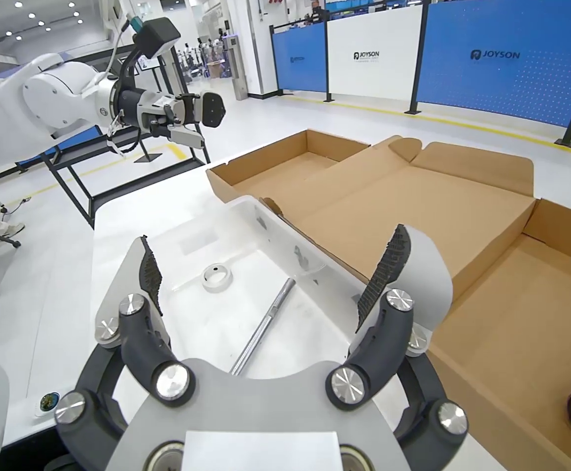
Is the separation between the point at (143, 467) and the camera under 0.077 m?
Yes.
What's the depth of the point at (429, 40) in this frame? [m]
The photo places the point at (429, 40) at a depth of 2.37 m.
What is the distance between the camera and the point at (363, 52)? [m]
From where the picture was taken, the point at (363, 52) is about 2.96 m away.
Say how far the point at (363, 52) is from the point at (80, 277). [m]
The distance from the point at (363, 52) to the point at (80, 277) is 3.78 m.
